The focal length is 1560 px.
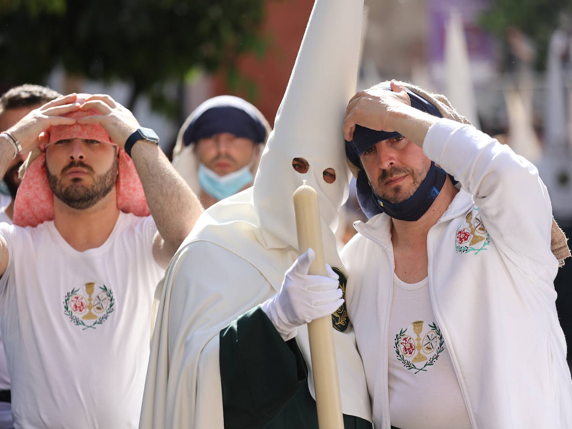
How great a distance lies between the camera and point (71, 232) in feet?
23.0

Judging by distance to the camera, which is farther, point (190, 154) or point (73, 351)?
point (190, 154)

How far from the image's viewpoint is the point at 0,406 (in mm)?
7185

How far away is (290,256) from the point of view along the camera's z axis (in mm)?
5863

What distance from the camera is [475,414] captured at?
5308 millimetres

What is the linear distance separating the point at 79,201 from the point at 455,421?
2188mm

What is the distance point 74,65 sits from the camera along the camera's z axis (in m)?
15.5

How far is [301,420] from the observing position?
5.45 meters

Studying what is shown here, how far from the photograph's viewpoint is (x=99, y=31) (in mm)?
14713

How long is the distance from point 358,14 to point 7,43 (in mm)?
9153

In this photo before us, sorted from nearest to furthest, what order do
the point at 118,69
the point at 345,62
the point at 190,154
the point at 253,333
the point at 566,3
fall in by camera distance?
the point at 253,333 → the point at 345,62 → the point at 190,154 → the point at 118,69 → the point at 566,3

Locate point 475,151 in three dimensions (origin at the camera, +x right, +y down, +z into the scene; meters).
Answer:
(0.62, -0.21, 5.11)

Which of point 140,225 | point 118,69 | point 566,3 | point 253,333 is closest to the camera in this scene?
point 253,333

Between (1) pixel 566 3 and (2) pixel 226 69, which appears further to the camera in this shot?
(1) pixel 566 3

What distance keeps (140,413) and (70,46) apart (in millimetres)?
9844

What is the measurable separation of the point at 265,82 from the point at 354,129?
60.9 ft

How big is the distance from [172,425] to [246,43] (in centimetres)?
1069

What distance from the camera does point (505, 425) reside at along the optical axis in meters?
5.07

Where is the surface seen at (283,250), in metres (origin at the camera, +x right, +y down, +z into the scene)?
(-0.01, 0.14, 5.86)

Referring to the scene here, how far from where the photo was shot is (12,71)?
14.9 m

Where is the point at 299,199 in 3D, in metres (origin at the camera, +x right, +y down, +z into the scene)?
(0.04, -0.04, 4.41)

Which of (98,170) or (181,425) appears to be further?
(98,170)

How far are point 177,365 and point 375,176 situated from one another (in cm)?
107
